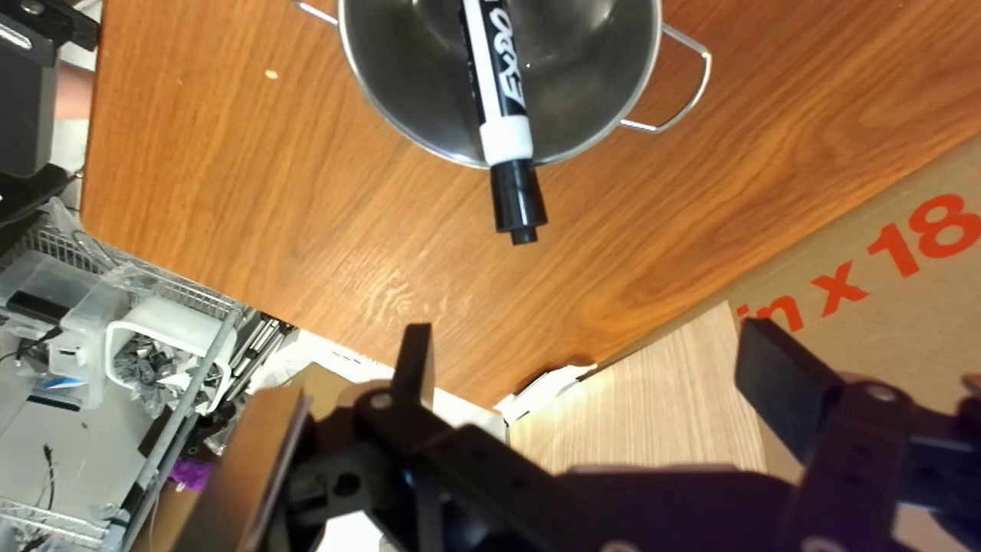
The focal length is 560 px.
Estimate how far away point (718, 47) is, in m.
0.229
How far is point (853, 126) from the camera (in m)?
0.244
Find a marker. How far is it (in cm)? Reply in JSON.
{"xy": [488, 29], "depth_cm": 19.1}
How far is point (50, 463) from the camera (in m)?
1.392
